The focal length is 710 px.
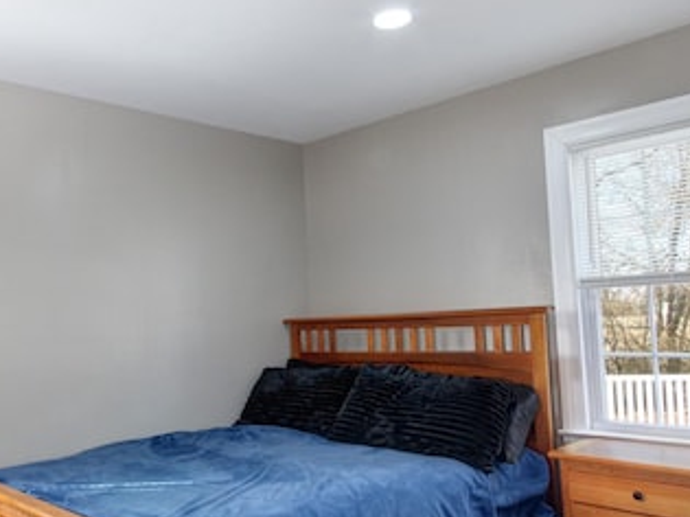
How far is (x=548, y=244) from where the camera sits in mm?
3580

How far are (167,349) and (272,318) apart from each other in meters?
0.82

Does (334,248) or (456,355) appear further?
(334,248)

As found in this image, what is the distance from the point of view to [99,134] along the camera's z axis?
352 centimetres

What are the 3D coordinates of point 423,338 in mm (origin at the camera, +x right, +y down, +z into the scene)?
(410, 435, 3935)

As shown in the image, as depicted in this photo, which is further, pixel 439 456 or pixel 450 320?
pixel 450 320

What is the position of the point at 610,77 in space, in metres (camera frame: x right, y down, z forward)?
(1.18, -0.82, 3.41)

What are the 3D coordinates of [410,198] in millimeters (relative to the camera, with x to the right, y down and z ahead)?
(353, -341, 4100)

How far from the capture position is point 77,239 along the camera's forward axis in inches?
133

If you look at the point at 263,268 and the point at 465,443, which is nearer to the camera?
the point at 465,443

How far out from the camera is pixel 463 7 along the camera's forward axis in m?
2.80

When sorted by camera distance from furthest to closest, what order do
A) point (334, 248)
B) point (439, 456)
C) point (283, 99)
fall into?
point (334, 248), point (283, 99), point (439, 456)

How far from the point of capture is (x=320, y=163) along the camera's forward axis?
4.61m

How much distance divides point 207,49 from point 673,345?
7.83 feet

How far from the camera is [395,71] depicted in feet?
11.3

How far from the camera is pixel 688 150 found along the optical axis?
3260 millimetres

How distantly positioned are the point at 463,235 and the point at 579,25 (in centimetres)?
120

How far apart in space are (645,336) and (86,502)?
2485 mm

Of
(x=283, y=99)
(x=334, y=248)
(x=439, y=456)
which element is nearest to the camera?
(x=439, y=456)

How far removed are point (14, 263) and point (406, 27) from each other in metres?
2.02

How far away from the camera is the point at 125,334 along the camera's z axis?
355 cm

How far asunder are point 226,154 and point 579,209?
1969 millimetres

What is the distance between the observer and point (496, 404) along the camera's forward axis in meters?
3.25
